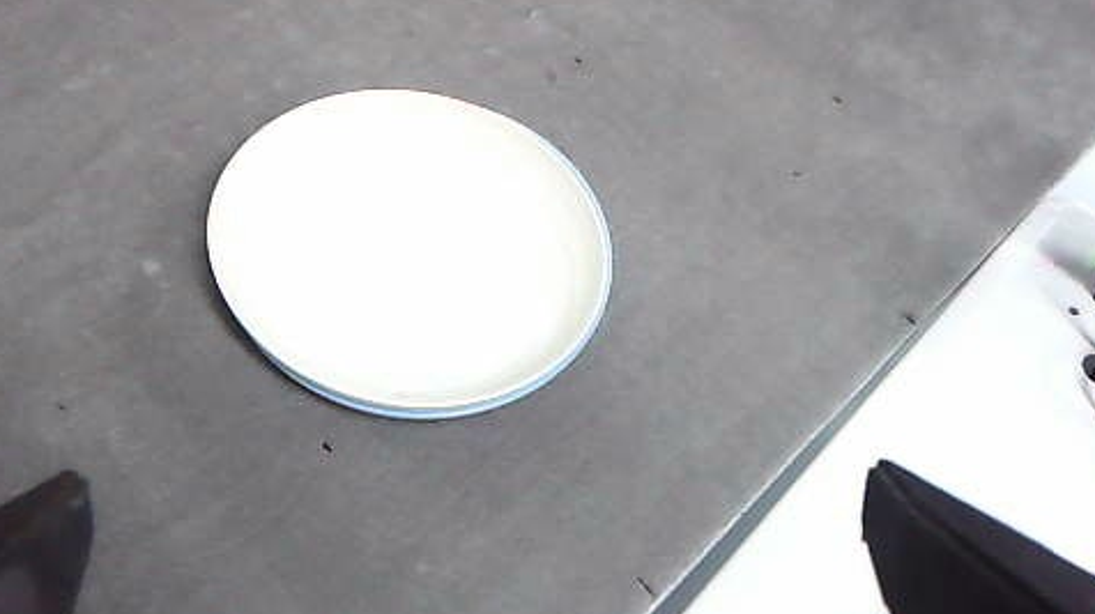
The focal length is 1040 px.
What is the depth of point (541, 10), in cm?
68.1
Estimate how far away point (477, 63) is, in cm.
64.8
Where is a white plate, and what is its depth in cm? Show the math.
Pixel: (408, 251)
Endpoints: (208, 255), (613, 255)
Size in the image = 613 - 208 = 405 px
Actual size ≈ 21.1 cm
Distance = focal length * actual size / size in the image = 1040 * 21.1 / 405 = 54.2 cm
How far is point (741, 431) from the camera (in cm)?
52.1
